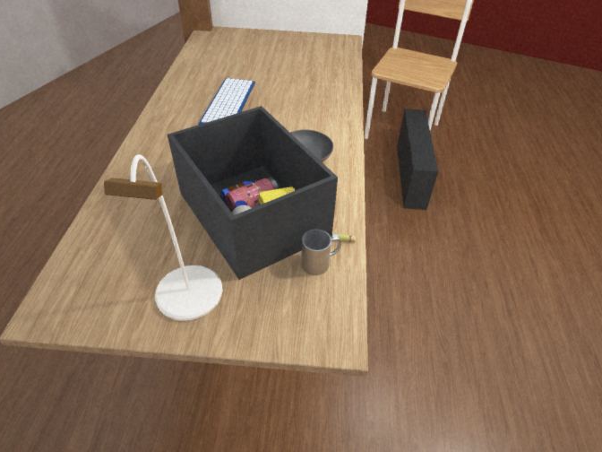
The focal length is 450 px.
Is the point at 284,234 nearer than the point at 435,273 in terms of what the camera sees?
Yes

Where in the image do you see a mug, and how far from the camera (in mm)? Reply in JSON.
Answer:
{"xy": [317, 258], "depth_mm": 1145}

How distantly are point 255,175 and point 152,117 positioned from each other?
0.539m

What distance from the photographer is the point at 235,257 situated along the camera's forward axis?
1123mm

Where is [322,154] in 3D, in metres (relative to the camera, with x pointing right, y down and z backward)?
(0.072, -0.248, -1.554)

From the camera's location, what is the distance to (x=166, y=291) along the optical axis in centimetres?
112.5

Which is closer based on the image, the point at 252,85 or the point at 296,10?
the point at 252,85

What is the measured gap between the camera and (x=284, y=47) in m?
2.172

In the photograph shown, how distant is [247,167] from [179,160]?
28.7 centimetres

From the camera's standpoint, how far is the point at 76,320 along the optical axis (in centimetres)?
108.3

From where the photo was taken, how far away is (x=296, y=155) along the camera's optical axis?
126.3 cm

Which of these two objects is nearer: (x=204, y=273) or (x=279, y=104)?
(x=204, y=273)

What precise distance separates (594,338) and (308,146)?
4.967 ft

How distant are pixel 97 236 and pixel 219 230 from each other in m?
0.392

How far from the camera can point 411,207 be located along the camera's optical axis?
8.149ft

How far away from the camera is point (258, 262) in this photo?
46.31 inches

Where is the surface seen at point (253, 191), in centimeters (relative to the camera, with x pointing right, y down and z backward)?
(-14.1, -10.1, -131.0)

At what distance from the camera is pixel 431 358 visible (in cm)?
185.8

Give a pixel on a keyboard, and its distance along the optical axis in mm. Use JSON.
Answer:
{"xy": [228, 99], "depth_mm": 1787}
